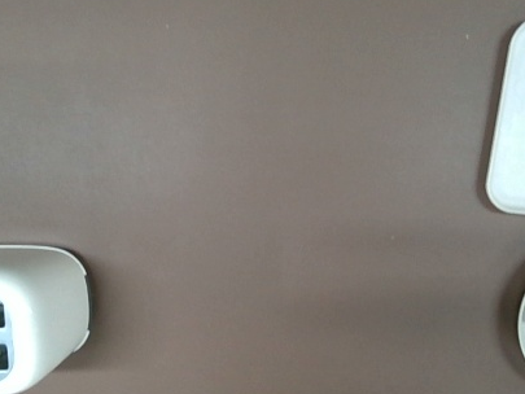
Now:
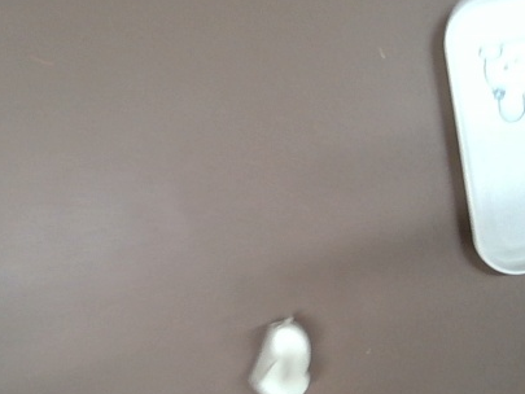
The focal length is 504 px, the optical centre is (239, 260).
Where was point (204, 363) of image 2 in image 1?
[276, 211]
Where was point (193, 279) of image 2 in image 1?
[289, 148]
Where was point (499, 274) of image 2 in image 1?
[493, 210]
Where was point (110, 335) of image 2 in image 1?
[217, 170]
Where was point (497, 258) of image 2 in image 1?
[496, 198]
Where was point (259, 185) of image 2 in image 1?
[356, 98]
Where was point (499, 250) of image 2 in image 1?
[502, 194]
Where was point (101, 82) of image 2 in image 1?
out of view
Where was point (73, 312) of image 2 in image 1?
[196, 145]
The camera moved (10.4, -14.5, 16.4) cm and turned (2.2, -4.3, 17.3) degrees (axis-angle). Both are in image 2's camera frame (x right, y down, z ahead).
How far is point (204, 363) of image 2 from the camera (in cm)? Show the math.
Same point in image 1: (276, 211)
Lens distortion: small
Corrected for the turn = (276, 211) rotated by (-2.2, 4.3, -17.3) degrees = (300, 215)
Disparity in y = 215 - 363 = -148 px
Pixels from centre = 215 - 260 = -45 px
Depth = (focal length * move down - pixels from centre * move ahead) / disparity = (504 * (-14.5) - (-45) * 16.4) / (-148) = (-7308 - (-738)) / (-148) = -6570 / (-148) = 44.4 cm
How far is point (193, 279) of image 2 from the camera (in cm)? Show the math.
Same point in image 1: (289, 148)
Lens distortion: small
Corrected for the turn = (289, 148) rotated by (-2.2, 4.3, -17.3) degrees = (294, 152)
Disparity in y = 152 - 279 = -127 px
Pixels from centre = 152 - 260 = -108 px
Depth = (focal length * move down - pixels from centre * move ahead) / disparity = (504 * (-14.5) - (-108) * 16.4) / (-127) = (-7308 - (-1771.2)) / (-127) = -5536.8 / (-127) = 43.6 cm
